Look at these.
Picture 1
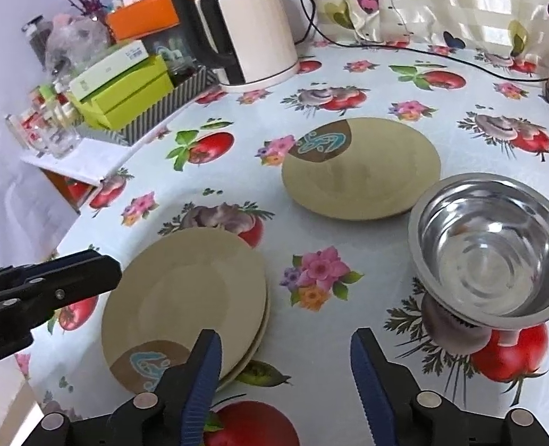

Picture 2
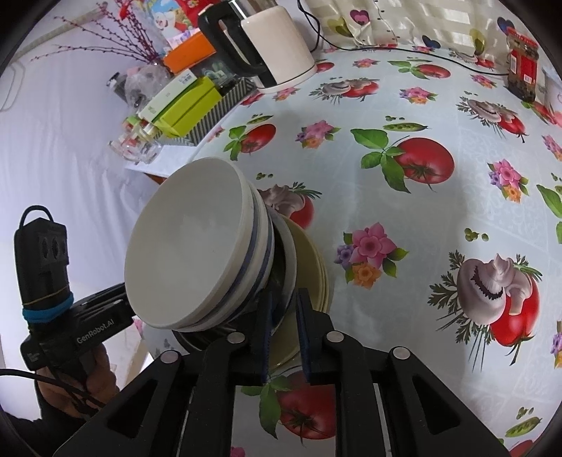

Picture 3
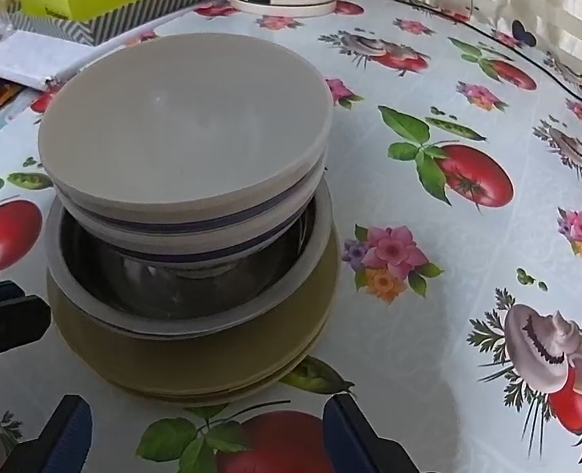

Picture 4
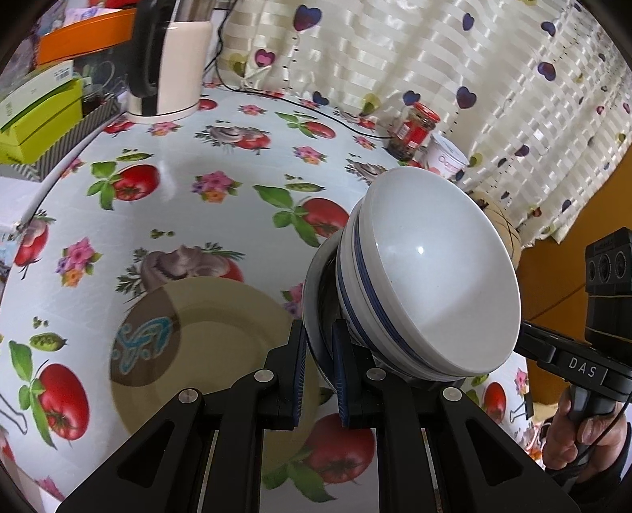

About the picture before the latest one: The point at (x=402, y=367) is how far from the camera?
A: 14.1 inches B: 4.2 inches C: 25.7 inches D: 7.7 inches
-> D
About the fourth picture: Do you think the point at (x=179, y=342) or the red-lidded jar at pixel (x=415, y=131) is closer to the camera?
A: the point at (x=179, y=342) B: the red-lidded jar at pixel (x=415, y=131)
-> A
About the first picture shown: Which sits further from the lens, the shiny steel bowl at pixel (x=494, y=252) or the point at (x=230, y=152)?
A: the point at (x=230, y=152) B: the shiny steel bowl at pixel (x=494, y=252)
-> A
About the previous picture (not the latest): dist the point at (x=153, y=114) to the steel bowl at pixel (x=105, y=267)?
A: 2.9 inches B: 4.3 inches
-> A
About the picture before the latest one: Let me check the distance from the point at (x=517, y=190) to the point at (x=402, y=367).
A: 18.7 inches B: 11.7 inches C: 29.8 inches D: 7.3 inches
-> D
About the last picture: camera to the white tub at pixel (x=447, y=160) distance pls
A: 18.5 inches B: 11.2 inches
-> A
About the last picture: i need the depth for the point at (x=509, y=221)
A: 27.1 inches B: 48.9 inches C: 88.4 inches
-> A
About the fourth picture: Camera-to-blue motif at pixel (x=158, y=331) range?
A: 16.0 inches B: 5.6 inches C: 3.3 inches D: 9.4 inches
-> B
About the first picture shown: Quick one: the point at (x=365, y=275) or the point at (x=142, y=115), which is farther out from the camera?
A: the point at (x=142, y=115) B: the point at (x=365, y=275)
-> A
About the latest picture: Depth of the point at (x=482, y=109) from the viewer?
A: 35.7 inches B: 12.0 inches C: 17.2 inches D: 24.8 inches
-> C
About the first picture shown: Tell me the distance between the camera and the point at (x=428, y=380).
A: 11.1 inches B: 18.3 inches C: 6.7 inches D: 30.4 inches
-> C
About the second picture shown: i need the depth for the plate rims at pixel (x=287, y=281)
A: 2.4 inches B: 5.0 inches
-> B
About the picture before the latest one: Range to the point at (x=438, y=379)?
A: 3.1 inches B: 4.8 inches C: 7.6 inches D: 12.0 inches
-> C
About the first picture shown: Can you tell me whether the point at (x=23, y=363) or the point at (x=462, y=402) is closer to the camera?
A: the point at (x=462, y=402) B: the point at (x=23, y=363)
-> A
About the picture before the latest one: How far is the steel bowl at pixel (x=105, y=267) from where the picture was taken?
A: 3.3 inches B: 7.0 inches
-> B
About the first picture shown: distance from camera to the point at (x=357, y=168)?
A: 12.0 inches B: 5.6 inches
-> A
